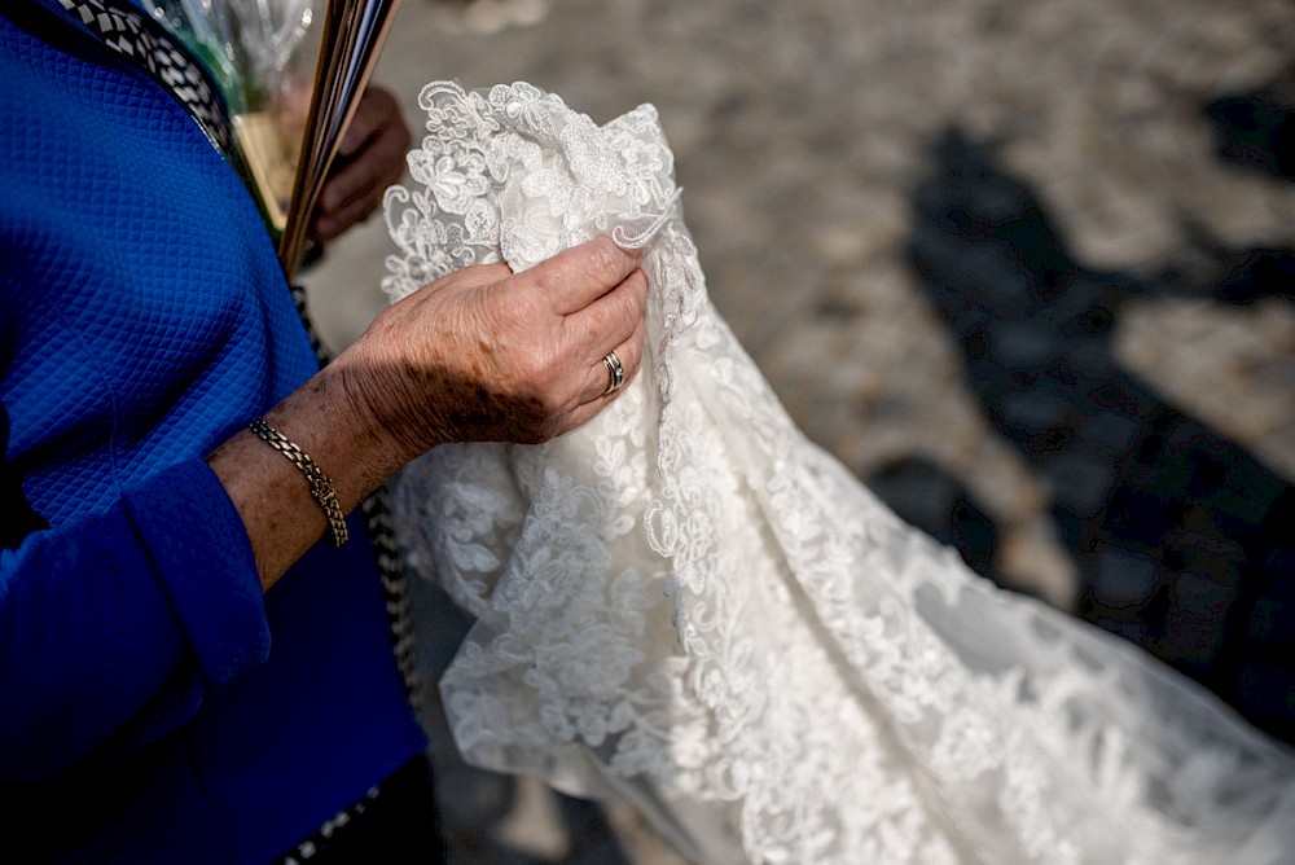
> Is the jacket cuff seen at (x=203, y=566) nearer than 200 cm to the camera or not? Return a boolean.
true
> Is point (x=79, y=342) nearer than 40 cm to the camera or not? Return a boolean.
false
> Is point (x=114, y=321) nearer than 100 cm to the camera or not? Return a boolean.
true
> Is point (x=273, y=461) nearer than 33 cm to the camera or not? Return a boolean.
false
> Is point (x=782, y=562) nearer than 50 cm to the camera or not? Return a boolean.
false
